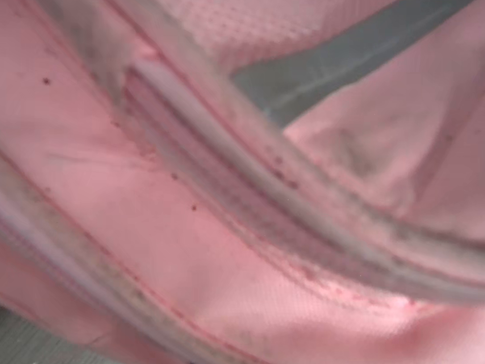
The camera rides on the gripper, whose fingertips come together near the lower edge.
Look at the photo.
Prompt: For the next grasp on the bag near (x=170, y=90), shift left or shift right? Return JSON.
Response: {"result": "left"}

